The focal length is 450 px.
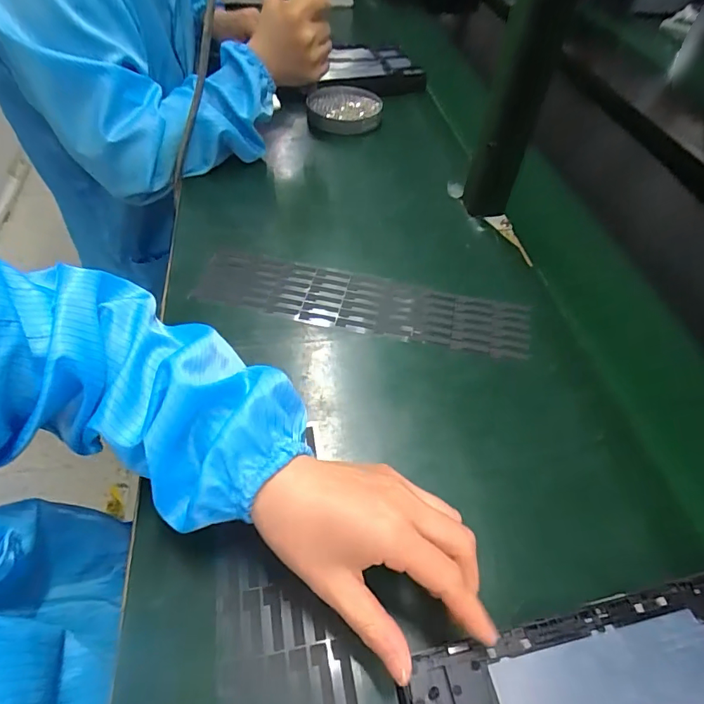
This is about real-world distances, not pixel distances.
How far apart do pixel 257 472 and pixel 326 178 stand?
0.47 meters

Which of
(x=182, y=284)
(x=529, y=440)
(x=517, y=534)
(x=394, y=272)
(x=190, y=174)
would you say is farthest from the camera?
(x=190, y=174)

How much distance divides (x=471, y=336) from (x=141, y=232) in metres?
0.57

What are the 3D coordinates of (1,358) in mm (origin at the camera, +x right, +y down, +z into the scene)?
(-184, 3, 234)

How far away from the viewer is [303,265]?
480mm

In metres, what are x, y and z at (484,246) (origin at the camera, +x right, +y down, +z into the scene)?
(0.151, -0.121, 0.510)

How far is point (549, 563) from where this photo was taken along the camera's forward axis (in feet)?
1.00

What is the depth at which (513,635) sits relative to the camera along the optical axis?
0.26 metres

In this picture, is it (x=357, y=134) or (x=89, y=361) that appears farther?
(x=357, y=134)

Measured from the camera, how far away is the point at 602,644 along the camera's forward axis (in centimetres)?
25.5

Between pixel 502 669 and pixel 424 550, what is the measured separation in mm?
88

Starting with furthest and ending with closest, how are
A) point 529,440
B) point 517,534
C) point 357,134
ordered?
point 357,134 > point 529,440 > point 517,534

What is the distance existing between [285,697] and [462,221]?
49.0 cm

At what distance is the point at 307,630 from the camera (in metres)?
0.28

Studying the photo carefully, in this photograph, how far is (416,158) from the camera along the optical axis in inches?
24.34

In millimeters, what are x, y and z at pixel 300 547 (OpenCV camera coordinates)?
(-27, 103, 237)

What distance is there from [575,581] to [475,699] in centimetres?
10.8

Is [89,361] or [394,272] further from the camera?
[394,272]

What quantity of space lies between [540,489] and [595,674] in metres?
0.12

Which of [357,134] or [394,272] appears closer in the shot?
[394,272]

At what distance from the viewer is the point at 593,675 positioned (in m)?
0.25

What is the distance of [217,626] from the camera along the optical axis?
0.897 ft

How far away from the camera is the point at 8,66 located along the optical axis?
1.731 feet
